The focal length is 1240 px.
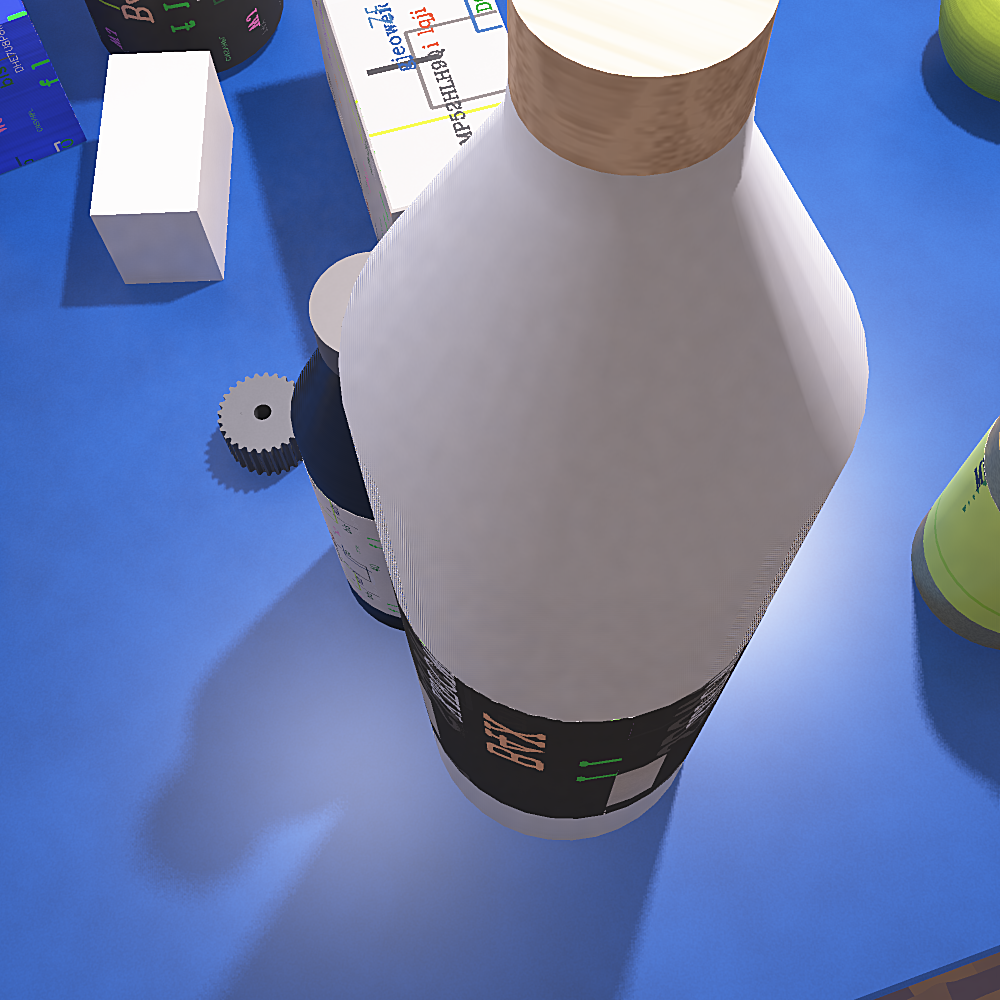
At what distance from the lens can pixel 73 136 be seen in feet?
1.692

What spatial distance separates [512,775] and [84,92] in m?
0.371

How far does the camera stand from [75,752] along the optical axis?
41.5 centimetres

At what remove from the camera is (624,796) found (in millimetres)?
347

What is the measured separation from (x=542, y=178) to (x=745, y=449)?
0.052 m

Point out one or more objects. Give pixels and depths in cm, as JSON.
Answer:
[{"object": "block", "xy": [164, 168], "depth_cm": 46.0}, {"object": "bottle", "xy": [599, 405], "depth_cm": 16.8}]

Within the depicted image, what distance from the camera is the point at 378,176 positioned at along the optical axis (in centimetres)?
40.5

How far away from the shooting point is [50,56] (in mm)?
541

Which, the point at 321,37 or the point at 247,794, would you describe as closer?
the point at 247,794

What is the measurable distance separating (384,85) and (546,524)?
27.9 cm

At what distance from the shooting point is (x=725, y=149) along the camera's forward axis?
14.6cm

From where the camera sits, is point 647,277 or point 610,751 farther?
point 610,751

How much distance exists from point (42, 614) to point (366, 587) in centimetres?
12.3

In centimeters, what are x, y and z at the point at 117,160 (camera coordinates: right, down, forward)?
(-14.3, -12.6, 46.2)

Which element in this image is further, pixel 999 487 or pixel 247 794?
pixel 247 794

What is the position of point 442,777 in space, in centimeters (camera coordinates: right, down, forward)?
(-1.9, 9.2, 41.0)

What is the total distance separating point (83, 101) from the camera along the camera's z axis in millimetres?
531

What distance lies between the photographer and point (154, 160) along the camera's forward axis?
0.461 meters
